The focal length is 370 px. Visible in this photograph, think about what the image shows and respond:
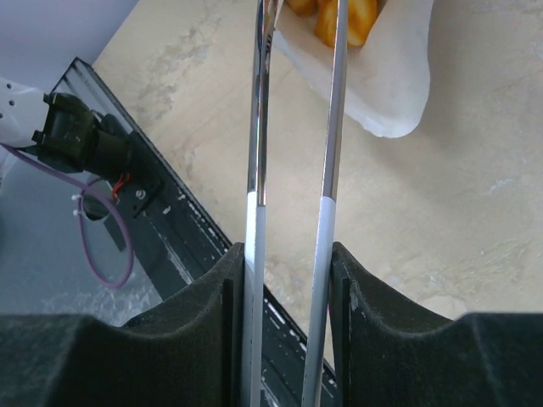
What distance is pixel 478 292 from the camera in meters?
0.306

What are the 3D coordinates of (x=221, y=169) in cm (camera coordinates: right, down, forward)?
(-6.5, -4.5, 48.7)

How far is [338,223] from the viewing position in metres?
0.386

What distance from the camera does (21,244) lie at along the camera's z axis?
2.169 ft

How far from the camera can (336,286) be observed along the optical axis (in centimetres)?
10.5

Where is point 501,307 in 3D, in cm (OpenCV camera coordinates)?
(19.4, 8.8, 29.4)

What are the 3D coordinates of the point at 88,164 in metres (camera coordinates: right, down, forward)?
(-0.248, -0.054, 0.512)

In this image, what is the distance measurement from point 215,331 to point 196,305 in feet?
0.033

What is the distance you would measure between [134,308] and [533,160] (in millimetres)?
487

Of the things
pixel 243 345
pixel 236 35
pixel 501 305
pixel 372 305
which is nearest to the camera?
pixel 372 305

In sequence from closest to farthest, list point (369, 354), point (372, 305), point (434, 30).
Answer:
point (369, 354), point (372, 305), point (434, 30)

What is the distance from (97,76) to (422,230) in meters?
0.636

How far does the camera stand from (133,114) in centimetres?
60.8

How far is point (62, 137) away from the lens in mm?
454

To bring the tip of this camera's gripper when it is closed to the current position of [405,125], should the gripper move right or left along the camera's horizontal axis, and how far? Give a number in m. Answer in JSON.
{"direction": "right", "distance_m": 0.106}

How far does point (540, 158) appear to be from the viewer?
306 millimetres

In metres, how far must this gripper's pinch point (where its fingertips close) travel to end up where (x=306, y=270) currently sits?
0.251

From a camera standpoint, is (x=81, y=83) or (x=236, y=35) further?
(x=81, y=83)

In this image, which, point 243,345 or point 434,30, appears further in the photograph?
point 434,30

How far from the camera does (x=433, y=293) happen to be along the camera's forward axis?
324mm

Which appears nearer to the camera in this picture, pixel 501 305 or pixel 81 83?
pixel 501 305

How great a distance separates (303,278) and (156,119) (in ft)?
1.148

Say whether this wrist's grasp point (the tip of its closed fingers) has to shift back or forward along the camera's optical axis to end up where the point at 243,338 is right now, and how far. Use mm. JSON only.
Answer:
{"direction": "back", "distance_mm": 37}

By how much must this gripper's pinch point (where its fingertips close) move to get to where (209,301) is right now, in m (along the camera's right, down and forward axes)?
(-0.021, 0.005, -0.065)

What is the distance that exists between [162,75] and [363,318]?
601mm

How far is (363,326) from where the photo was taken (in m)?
0.064

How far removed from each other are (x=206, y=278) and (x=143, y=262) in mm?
436
